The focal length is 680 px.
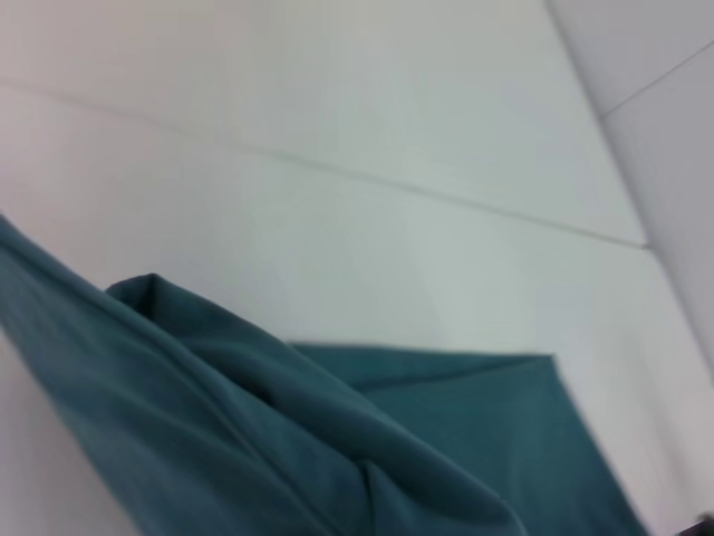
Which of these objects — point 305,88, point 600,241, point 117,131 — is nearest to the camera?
point 117,131

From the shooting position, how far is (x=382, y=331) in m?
0.465

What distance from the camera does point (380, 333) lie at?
464 millimetres

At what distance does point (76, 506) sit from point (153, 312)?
0.330 feet

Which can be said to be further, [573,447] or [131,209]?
[573,447]

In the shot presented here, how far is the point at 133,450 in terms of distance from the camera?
30.5 cm

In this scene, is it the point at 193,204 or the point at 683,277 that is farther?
the point at 683,277

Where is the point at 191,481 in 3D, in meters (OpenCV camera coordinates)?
(-0.073, 0.096, 0.313)

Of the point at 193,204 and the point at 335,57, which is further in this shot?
the point at 335,57

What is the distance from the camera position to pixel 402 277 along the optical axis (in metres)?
0.508

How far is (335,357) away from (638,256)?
0.585 m

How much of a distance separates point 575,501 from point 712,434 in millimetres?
340

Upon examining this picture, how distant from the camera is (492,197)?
2.185ft

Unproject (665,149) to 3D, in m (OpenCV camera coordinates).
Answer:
(0.396, -0.154, 0.862)

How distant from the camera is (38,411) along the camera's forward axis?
0.954 ft

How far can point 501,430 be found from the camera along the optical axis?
1.623ft

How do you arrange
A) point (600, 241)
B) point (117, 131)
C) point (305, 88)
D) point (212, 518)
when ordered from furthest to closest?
point (600, 241) → point (305, 88) → point (117, 131) → point (212, 518)

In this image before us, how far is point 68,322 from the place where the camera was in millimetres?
307

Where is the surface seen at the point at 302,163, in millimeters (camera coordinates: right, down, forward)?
(-34, -78, 489)

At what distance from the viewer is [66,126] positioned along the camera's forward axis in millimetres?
366

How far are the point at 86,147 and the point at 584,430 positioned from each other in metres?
0.443

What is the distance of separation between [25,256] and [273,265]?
5.97 inches

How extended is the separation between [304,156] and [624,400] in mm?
399
